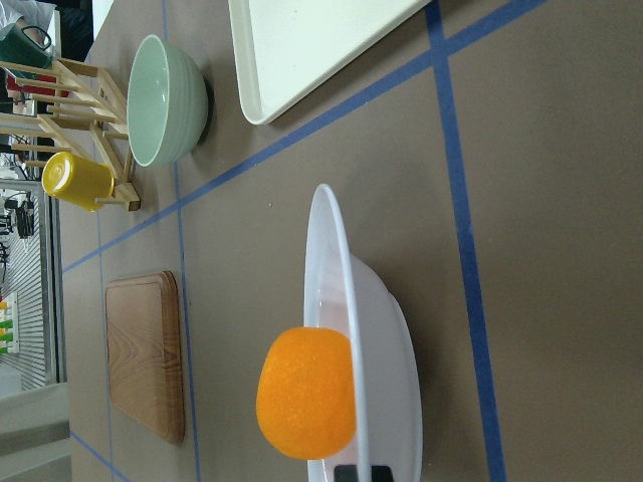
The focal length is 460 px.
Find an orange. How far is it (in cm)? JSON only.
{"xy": [304, 394], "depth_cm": 21.6}
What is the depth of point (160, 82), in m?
0.537
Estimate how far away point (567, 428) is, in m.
0.210
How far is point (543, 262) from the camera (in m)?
0.219
